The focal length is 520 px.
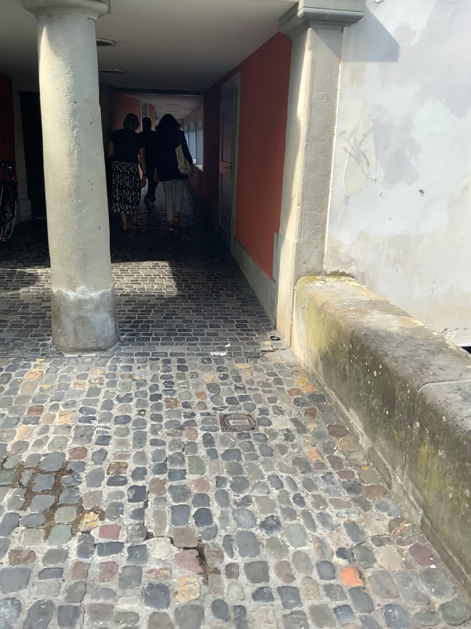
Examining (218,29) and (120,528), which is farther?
(218,29)

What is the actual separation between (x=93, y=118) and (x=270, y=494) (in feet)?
8.01

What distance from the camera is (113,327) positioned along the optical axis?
3.98 meters

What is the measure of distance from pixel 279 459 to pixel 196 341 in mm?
1471

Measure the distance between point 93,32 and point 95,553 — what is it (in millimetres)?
3401

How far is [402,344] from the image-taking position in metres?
2.44

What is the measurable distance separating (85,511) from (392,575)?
121 cm

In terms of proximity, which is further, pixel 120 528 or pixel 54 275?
pixel 54 275

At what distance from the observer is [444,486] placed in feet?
6.32

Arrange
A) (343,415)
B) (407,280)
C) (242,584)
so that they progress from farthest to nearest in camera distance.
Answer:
1. (407,280)
2. (343,415)
3. (242,584)

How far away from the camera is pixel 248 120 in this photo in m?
4.91

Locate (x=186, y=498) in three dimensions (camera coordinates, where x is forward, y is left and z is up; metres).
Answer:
(2.23, 0.21, -0.82)

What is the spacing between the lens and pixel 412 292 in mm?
3820

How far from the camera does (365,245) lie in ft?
12.0

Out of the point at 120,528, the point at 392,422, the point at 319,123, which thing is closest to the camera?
the point at 120,528

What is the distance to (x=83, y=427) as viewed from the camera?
2701 millimetres

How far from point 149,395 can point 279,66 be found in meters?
2.67

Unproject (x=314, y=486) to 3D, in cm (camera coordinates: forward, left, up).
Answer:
(236, -36, -81)

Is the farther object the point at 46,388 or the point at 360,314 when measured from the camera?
the point at 46,388

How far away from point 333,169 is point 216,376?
1568 mm

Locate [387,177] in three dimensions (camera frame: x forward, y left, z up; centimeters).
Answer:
(353, -104, 88)

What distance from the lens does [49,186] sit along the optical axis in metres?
3.32

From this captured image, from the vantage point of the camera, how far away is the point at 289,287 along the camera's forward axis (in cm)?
363
